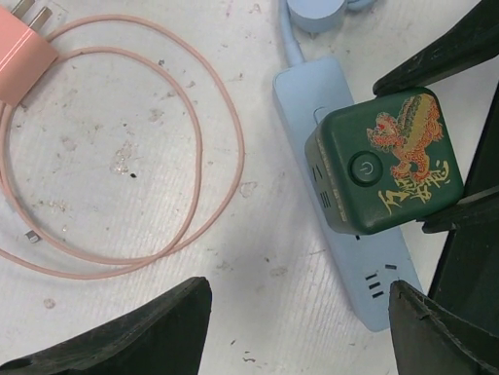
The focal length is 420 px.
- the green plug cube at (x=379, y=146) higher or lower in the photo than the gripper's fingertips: higher
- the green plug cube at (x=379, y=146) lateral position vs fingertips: 33 mm right
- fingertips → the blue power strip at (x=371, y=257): 127 mm
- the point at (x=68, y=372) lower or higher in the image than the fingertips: lower
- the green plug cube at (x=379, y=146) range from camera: 181 mm
